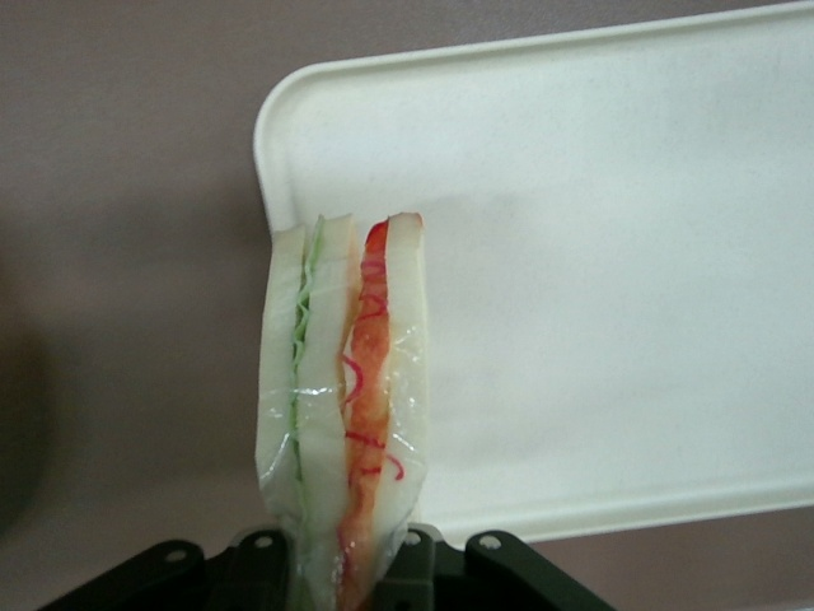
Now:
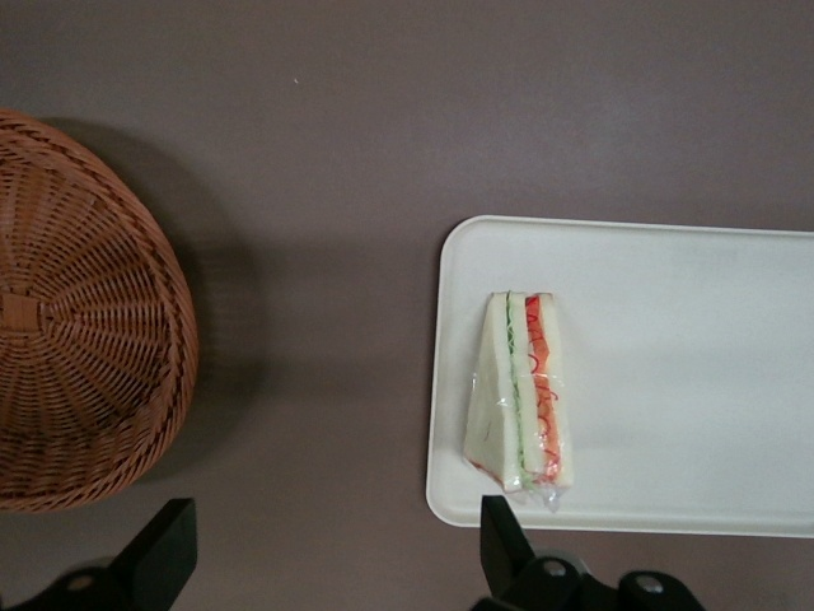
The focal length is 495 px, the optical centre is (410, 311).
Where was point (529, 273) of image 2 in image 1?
[421, 160]
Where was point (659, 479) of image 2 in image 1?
[683, 446]
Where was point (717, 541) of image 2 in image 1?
[778, 515]
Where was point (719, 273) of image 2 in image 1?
[751, 101]
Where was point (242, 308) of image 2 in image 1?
out of view
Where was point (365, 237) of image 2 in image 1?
[128, 146]
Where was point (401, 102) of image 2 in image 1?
out of view
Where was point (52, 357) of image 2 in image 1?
out of view
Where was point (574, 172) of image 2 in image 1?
out of view
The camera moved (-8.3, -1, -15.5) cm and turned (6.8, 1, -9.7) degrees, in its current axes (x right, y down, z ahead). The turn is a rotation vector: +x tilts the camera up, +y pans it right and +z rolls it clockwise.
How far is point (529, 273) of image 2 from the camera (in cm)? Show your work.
Same point in image 1: (421, 160)
Lens distortion: small
Without the rotation = (421, 160) rotated by (-6.8, -1, 9.7) degrees = (432, 225)
Disparity in x = 432 - 529 = -97 px
Pixels from centre = 432 - 410 = 22 px
Depth = (focal length * move right - pixels from centre * move ahead) / disparity = (495 * (-8.3) - 22 * (-15.5)) / (-97) = (-4108.5 - (-341)) / (-97) = -3767.5 / (-97) = 38.8 cm
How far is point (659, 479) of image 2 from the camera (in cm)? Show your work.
Same point in image 1: (683, 446)
Lens distortion: small
Without the rotation = (683, 446) rotated by (-6.8, -1, 9.7) degrees = (652, 556)
Disparity in y = 556 - 479 = 77 px
Pixels from centre = 556 - 311 = 245 px
Depth = (focal length * move down - pixels from centre * move ahead) / disparity = (495 * (-1) - 245 * (-15.5)) / 77 = (-495 - (-3797.5)) / 77 = 3302.5 / 77 = 42.9 cm
